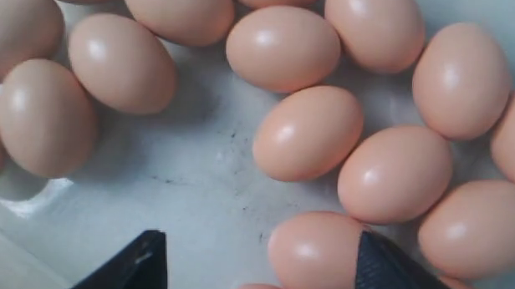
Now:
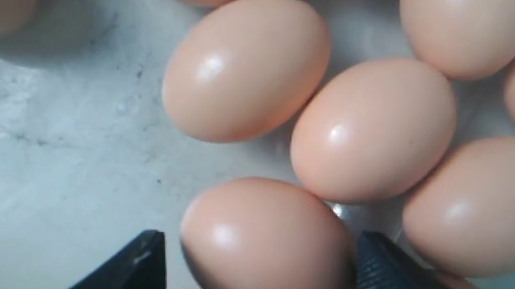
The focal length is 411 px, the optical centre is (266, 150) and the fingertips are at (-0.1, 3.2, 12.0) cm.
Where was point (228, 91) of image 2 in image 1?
[297, 147]
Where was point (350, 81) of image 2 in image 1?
[377, 141]
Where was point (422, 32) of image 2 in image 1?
[427, 109]
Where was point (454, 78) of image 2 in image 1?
[450, 138]
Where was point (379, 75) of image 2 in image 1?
[397, 138]
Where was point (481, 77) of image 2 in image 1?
[470, 138]
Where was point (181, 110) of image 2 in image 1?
[265, 159]
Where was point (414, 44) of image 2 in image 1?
[423, 116]
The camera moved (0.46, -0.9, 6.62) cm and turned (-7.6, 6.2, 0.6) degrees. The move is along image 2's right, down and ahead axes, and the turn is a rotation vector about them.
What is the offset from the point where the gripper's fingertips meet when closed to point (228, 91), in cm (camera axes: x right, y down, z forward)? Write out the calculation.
Same point in image 1: (297, 147)
Lens distortion: small
With the camera's turn undone = (297, 147) rotated by (7.6, -6.2, -0.6) degrees = (252, 92)
Parallax in x = 252 - 228 = 24 px
Pixels from centre = 252 - 266 = -14 px
Depth = (focal length * move right - pixels from centre * move ahead) / parallax = (411 * 0.46 - (-14) * 6.62) / 24 = (189.06 - (-92.68)) / 24 = 281.74 / 24 = 11.7 cm
Right of the camera = (x - centre x) * depth / focal length = (228 - 266) * 11.7 / 411 = -1.1 cm
Down from the camera = (y - centre y) * depth / focal length = (91 - 150) * 11.7 / 411 = -1.7 cm
Offset = (right, down, depth) - fingertips = (-1.1, -1.7, 11.7) - (-0.1, 3.2, 12.0) = (-1.0, -4.9, -0.3) cm
Would closing now pinch that exact spot? no
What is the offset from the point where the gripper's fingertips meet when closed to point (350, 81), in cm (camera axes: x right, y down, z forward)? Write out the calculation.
Same point in image 1: (377, 141)
Lens distortion: small
With the camera's turn undone = (377, 141) rotated by (7.6, -6.2, -0.6) degrees = (331, 86)
Parallax in x = 331 - 350 = -19 px
Pixels from centre = 331 - 266 = 65 px
Depth = (focal length * move right - pixels from centre * move ahead) / parallax = (411 * 0.46 - 65 * 6.62) / (-19) = (189.06 - 430.3) / (-19) = -241.24 / (-19) = 12.7 cm
Right of the camera = (x - centre x) * depth / focal length = (350 - 266) * 12.7 / 411 = 2.6 cm
Down from the camera = (y - centre y) * depth / focal length = (81 - 150) * 12.7 / 411 = -2.1 cm
Offset = (right, down, depth) - fingertips = (2.6, -2.1, 12.7) - (-0.1, 3.2, 12.0) = (2.7, -5.3, 0.7) cm
Would closing now pinch that exact spot? no
